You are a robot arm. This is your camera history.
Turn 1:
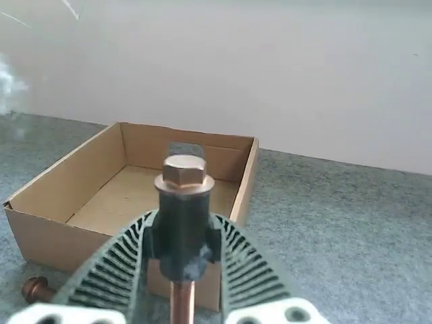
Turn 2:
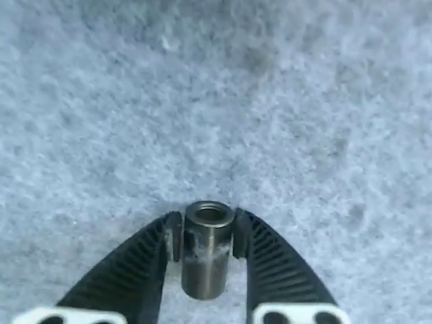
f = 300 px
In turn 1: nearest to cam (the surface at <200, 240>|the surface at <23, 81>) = surface at <200, 240>
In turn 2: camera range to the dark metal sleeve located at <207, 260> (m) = 0.107
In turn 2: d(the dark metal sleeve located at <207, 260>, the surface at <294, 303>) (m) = 0.038
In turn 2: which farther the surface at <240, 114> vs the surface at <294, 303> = surface at <240, 114>
